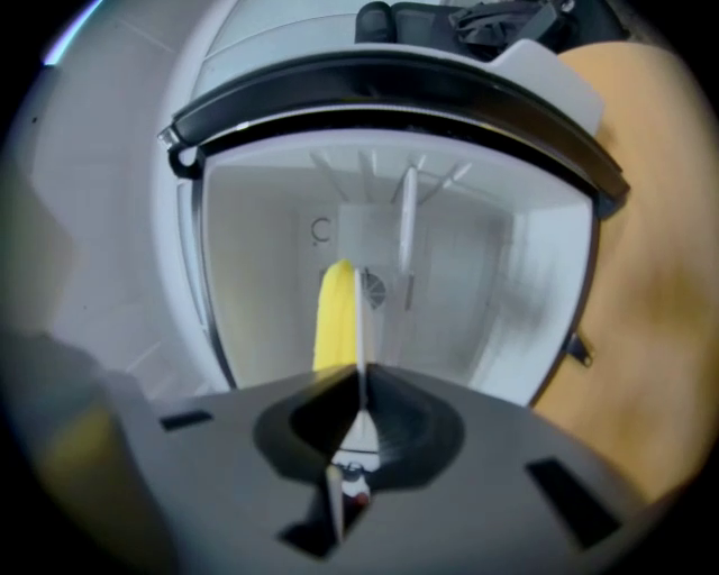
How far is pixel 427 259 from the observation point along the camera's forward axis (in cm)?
31.4

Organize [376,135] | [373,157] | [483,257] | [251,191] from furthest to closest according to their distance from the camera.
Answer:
[483,257]
[251,191]
[373,157]
[376,135]

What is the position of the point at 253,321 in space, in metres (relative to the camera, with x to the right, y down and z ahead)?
(-0.145, 0.051, 0.201)

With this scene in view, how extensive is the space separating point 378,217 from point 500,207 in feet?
0.66

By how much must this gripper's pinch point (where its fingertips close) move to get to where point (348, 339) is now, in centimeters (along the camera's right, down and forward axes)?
(-0.4, -0.7, 2.7)

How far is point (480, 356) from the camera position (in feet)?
0.94

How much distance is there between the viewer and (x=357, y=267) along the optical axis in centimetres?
32.8

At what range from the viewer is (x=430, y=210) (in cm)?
28.5

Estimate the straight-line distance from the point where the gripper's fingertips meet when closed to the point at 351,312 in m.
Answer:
0.04

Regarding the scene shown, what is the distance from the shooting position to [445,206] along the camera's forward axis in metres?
0.24

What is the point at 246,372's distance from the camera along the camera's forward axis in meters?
0.18

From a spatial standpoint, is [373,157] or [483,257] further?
[483,257]

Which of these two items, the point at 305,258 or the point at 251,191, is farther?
the point at 305,258

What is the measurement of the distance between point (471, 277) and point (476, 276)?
13 mm

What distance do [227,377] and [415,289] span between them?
0.35 meters

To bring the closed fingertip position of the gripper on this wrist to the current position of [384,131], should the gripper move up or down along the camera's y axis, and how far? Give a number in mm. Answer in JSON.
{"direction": "up", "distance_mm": 154}

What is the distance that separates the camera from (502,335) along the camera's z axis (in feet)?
0.77

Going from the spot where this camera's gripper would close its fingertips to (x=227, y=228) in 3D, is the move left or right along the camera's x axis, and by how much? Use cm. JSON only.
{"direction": "left", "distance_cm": 13.4}

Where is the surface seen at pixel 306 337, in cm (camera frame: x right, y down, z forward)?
(-12.9, 12.5, 37.0)

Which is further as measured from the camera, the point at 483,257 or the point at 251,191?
the point at 483,257

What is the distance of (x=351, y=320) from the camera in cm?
13.6

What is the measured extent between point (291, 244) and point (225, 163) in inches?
7.42

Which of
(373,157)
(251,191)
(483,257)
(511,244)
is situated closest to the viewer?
(373,157)

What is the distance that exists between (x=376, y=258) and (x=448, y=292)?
165mm

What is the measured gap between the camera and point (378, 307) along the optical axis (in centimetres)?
34.3

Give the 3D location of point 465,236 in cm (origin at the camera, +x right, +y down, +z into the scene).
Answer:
(20.1, -9.1, 29.2)

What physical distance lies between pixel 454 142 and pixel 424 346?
38.0cm
